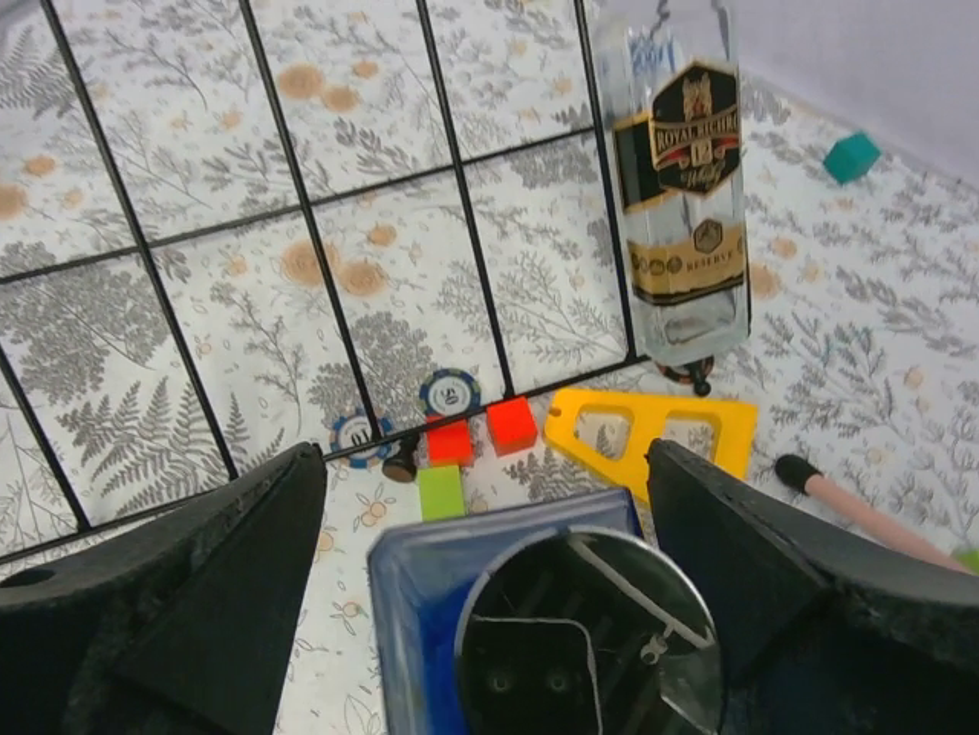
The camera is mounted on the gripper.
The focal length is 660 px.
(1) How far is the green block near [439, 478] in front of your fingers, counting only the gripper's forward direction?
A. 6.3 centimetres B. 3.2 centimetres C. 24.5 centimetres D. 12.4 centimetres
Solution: D. 12.4 centimetres
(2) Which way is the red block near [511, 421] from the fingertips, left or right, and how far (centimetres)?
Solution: 1.5 centimetres to the right.
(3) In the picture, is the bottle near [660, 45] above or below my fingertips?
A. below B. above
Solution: B. above
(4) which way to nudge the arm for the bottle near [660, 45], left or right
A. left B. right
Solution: B. right
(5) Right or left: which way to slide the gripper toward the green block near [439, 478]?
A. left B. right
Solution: A. left
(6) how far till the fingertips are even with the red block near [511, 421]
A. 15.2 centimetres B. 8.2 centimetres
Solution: A. 15.2 centimetres
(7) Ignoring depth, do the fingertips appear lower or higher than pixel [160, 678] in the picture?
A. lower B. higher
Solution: B. higher
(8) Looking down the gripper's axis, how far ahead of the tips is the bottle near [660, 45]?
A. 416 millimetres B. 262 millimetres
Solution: B. 262 millimetres
